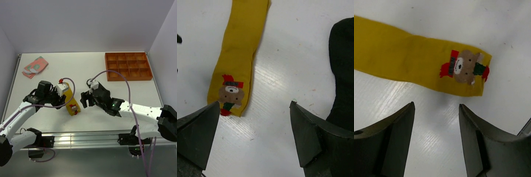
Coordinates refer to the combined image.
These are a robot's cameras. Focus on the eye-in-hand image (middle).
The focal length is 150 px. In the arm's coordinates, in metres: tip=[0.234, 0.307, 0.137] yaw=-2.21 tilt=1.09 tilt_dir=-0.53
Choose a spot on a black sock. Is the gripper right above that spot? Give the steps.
Black sock: at (352, 62)
Spot straight below the gripper: (271, 111)
Gap right in the picture ~ 0.145 m
Gap up in the picture ~ 0.082 m
Picture right, in the arm's axes = (cos(yaw), sin(yaw)) = (cos(-2.21), sin(-2.21)) = (-0.597, -0.803)
Picture up, in the arm's axes = (-sin(yaw), cos(yaw)) = (0.803, -0.597)
Move = gap right * picture right + gap up * picture up = 0.145 * (-0.597, -0.803) + 0.082 * (0.803, -0.597) = (-0.021, -0.165) m
Goal = tip + move = (0.234, 0.307) + (-0.021, -0.165) = (0.213, 0.142) m
Length of the move = sqrt((-0.021)**2 + (-0.165)**2) = 0.166 m
Lined up (within 0.02 m)? 0.166 >= 0.02, so no
